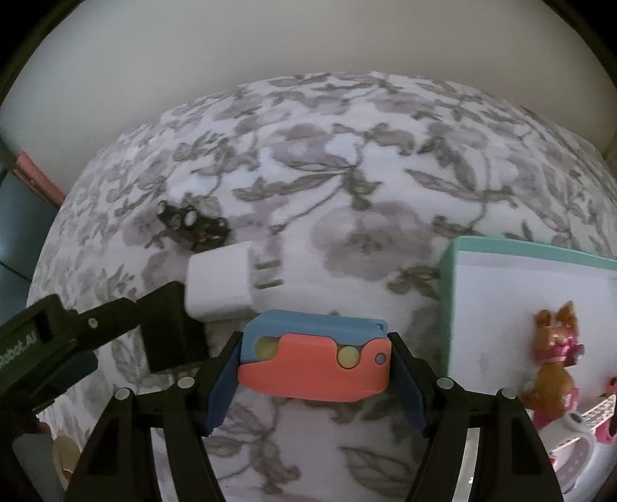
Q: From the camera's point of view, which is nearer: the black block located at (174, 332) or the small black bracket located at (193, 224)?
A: I'd say the black block.
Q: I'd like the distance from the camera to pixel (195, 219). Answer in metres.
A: I'd estimate 0.138m.
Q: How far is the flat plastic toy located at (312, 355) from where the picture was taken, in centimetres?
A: I'd say 9.5cm.
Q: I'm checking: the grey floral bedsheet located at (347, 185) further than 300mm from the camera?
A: no
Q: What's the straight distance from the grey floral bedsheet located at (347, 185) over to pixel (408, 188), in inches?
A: They're about 1.8in apart.
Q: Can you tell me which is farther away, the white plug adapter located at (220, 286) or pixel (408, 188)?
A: I'd go with pixel (408, 188).
